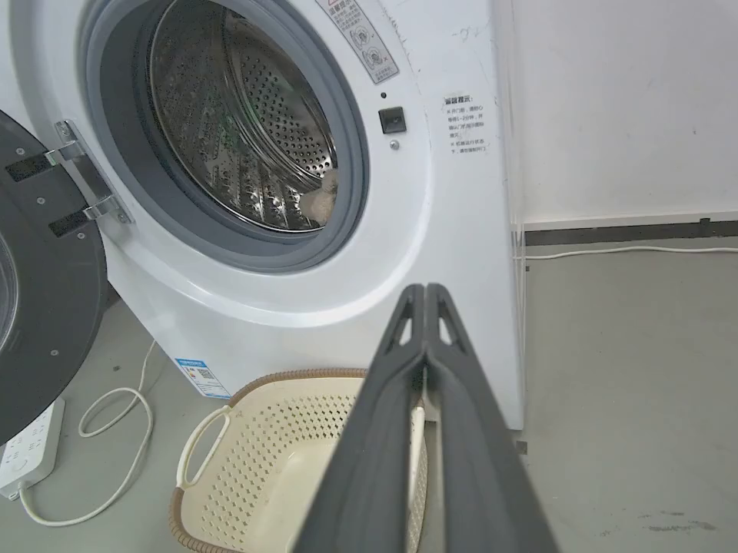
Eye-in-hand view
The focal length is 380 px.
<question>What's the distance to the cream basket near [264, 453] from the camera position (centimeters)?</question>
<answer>~60.9 cm</answer>
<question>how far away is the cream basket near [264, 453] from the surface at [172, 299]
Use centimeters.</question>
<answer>~27.4 cm</answer>
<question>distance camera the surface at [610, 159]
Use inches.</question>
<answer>~29.1 in</answer>
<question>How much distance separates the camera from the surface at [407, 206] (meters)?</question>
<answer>~0.385 m</answer>
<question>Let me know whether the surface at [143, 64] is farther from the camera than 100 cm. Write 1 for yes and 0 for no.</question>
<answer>0</answer>
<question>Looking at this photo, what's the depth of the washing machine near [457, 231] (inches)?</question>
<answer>~14.2 in</answer>
